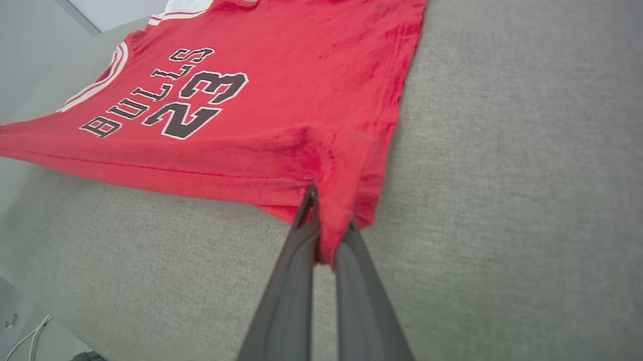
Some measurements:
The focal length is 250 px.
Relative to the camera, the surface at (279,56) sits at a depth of twenty-four centimetres.
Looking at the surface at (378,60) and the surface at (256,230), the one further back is the surface at (378,60).
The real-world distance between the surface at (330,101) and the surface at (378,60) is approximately five centimetres.
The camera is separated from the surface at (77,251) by twenty-one centimetres.
